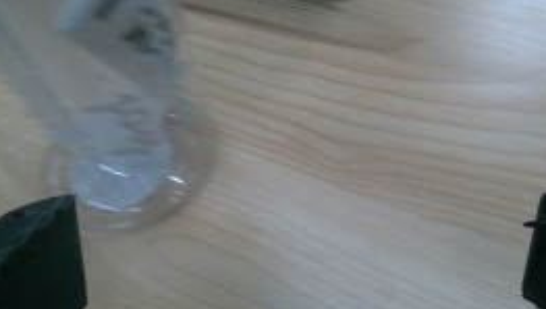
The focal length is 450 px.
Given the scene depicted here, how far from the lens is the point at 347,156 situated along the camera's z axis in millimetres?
169

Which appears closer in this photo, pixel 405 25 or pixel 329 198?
pixel 329 198

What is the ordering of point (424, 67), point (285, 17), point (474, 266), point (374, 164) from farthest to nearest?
point (285, 17), point (424, 67), point (374, 164), point (474, 266)

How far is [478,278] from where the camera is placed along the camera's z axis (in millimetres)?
137

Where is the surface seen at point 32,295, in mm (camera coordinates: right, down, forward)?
(-37, 22, 67)

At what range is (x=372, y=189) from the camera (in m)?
0.160

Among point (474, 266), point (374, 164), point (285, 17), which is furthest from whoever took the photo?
point (285, 17)

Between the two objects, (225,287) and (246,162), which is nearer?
(225,287)

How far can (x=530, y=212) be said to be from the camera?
0.149 m

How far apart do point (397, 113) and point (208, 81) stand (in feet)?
0.268

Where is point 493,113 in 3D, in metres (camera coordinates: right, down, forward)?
(0.084, -0.016, 0.175)

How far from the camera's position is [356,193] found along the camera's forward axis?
0.523 ft

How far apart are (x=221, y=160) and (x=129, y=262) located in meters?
0.050

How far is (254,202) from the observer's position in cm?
16.1

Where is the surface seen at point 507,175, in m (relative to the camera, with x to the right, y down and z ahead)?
(0.082, 0.007, 0.158)

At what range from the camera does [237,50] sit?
210 millimetres

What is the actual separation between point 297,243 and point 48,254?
9.2cm

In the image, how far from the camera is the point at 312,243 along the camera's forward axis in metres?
0.150

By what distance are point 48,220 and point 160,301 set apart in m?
0.080

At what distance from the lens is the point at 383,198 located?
0.516ft

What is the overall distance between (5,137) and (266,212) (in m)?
0.122
